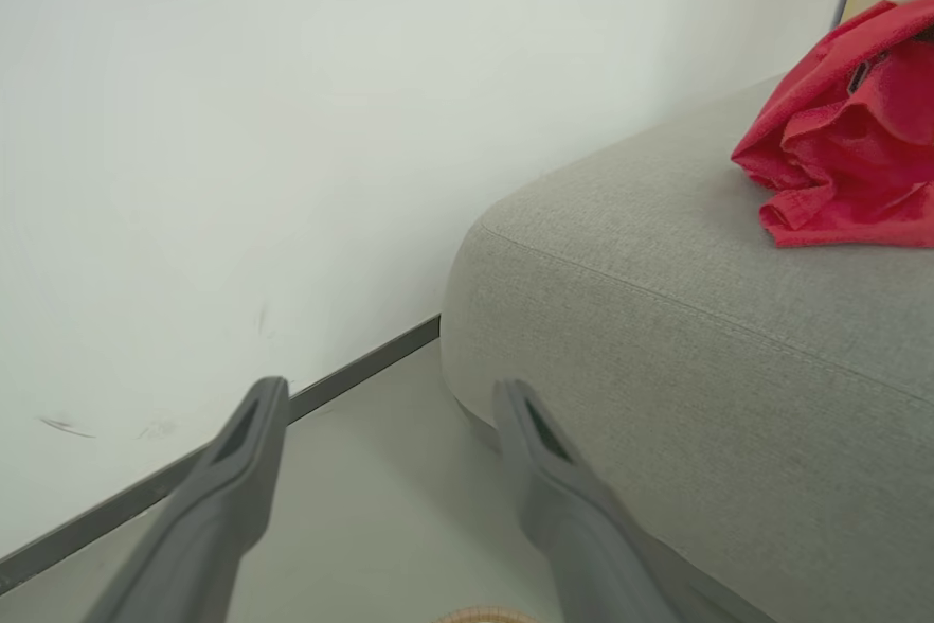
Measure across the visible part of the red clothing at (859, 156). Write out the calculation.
True size ≈ 15.6 cm
Edge pixels: (856, 17), (862, 241)
Size in the image = √((862 − 856)² + (241 − 17)²) = 224 px
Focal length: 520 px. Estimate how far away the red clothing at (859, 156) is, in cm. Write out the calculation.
Depth = focal length × true size / size in the image = 520 × 15.6 / 224 = 36.2 cm
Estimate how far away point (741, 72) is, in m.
1.232
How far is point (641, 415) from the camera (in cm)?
43.5
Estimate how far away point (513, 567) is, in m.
0.604
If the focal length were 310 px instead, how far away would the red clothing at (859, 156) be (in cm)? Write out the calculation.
Depth = focal length × true size / size in the image = 310 × 15.6 / 224 = 21.6 cm
